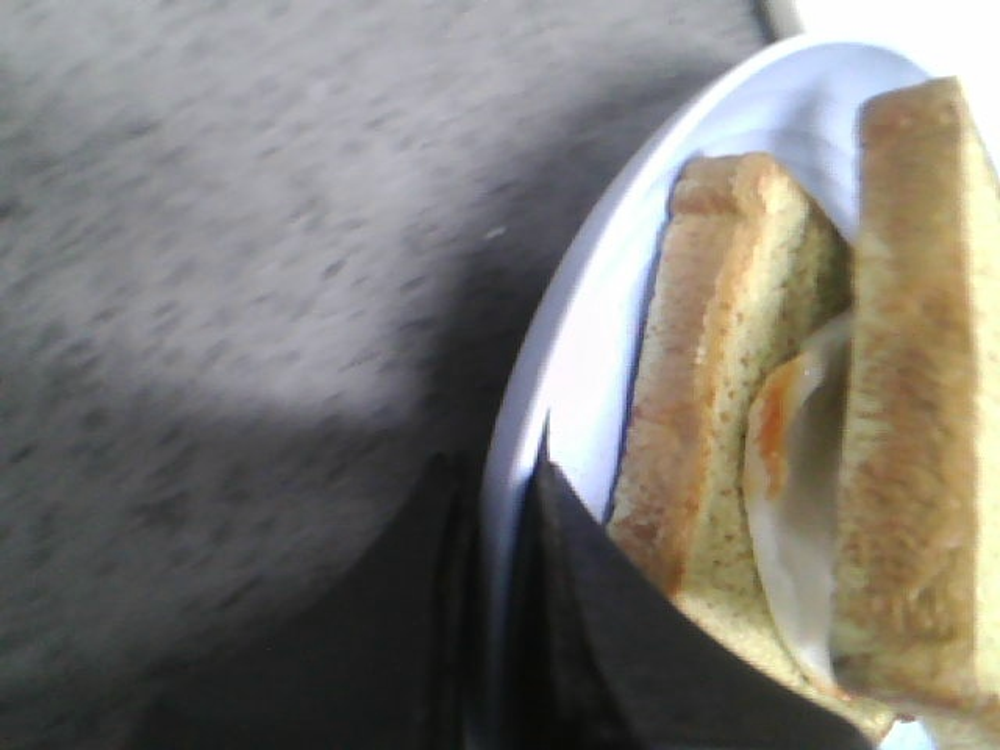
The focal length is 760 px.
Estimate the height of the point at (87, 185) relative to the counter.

0.0 in

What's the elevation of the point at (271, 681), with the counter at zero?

2.6 in

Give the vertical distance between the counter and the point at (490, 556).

1.6 in

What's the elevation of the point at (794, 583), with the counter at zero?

1.8 in

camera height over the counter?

4.9 in

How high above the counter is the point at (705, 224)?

1.3 in

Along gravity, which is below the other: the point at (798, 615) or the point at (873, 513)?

the point at (798, 615)

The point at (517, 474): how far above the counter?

1.7 in

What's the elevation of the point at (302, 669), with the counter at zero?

2.5 in

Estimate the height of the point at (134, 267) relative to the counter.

0.0 in

